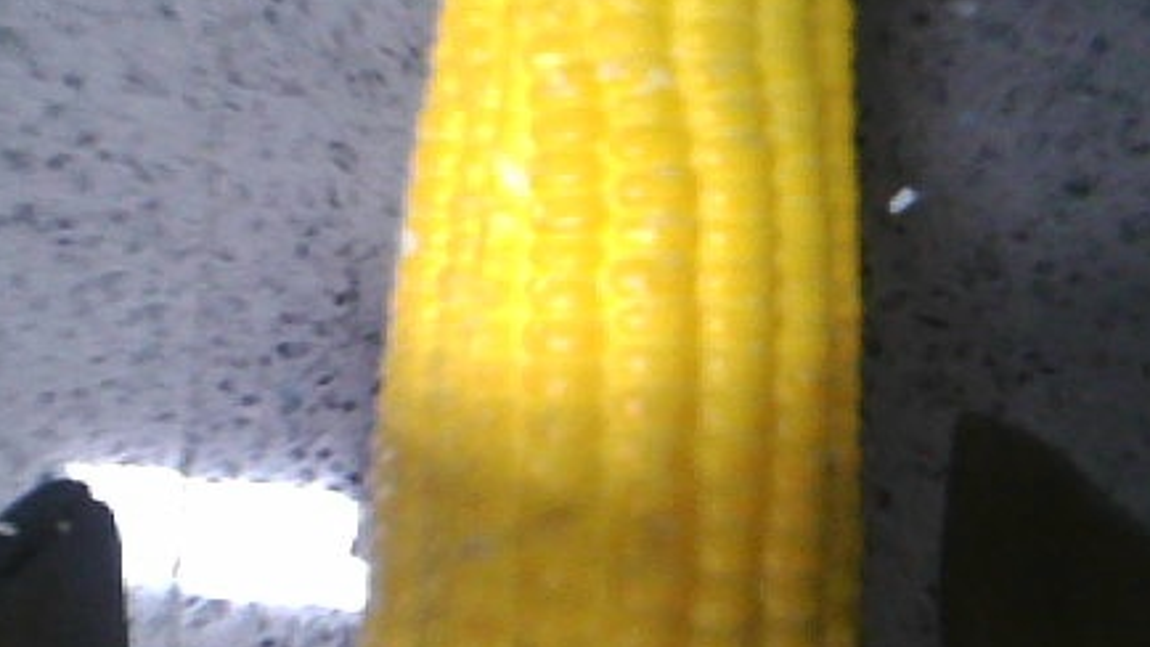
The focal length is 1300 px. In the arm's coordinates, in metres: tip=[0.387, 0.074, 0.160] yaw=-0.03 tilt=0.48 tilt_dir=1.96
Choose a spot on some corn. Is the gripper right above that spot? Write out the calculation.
Corn: pixel (616, 316)
Spot straight below the gripper: (549, 566)
Offset right in the picture: about 0.006 m
Offset up in the picture: about 0.022 m
Picture right, in the arm's axes = (cos(yaw), sin(yaw)) = (cos(-0.03), sin(-0.03)) = (1.000, -0.030)
Picture up, in the arm's axes = (-sin(yaw), cos(yaw)) = (0.030, 1.000)
Move = offset right * picture right + offset up * picture up = 0.006 * (1.000, -0.030) + 0.022 * (0.030, 1.000) = (0.007, 0.022) m
Goal = tip + move = (0.387, 0.074) + (0.007, 0.022) = (0.394, 0.096) m
Distance to move = sqrt(0.007^2 + 0.022^2) = 0.023 m
Lined up (within 0.02 m)? 0.023 >= 0.02, so no
